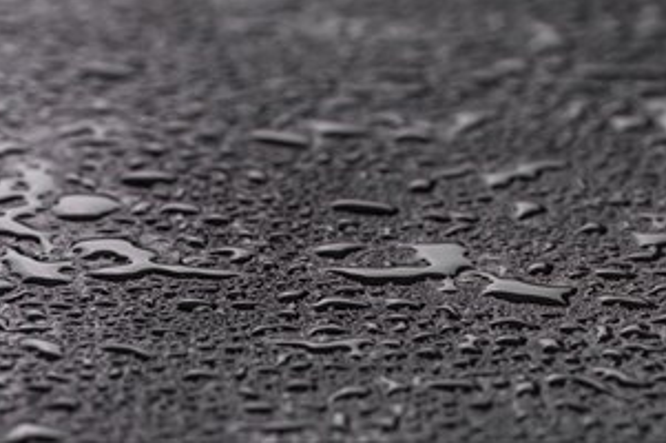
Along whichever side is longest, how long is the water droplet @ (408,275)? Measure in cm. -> Roughly 3 cm.
